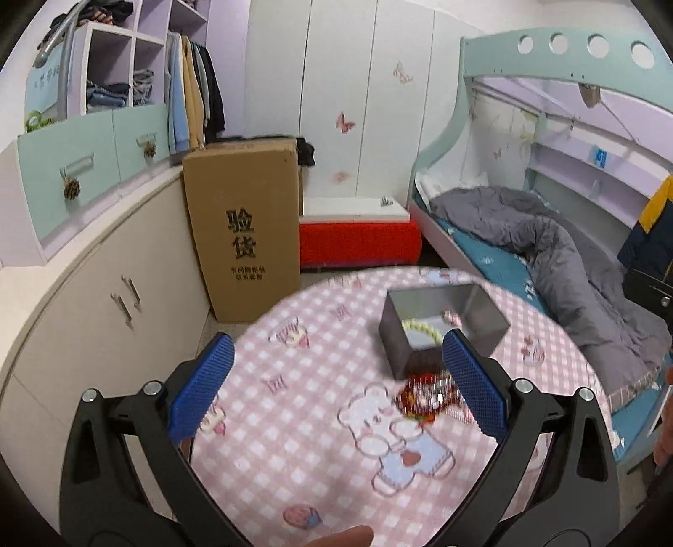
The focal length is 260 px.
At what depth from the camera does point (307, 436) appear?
21.2 cm

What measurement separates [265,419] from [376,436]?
0.11 m

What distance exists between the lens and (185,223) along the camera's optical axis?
0.89 meters

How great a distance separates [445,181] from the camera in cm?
163.0

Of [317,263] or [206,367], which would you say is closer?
[206,367]

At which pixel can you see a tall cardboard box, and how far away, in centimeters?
(244,227), 96.1 centimeters

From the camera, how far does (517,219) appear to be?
43.44 inches

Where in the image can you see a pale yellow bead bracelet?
[421, 327]

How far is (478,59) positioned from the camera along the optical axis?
1.05 metres

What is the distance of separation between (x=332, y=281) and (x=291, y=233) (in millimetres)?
640

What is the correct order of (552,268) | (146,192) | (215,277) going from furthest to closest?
1. (215,277)
2. (552,268)
3. (146,192)

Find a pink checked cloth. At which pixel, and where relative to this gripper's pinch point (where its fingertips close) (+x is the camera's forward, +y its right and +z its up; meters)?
(295, 442), offset (0.075, -0.042, -0.143)

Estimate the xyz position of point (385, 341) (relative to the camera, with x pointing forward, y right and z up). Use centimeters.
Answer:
(31.1, 5.9, -10.1)

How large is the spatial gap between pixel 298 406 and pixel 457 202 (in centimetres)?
144.6

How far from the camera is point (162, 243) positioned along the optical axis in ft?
2.35

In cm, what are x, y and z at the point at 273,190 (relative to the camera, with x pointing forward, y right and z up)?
(90.0, -23.7, 25.2)

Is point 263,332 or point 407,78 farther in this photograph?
point 407,78

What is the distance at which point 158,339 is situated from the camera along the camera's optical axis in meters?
0.65

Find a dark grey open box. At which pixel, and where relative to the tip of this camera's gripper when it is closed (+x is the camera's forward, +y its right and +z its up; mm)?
[488,312], offset (172, 202, -35)

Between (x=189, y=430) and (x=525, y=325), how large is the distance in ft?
1.51

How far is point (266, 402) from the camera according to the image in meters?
0.24
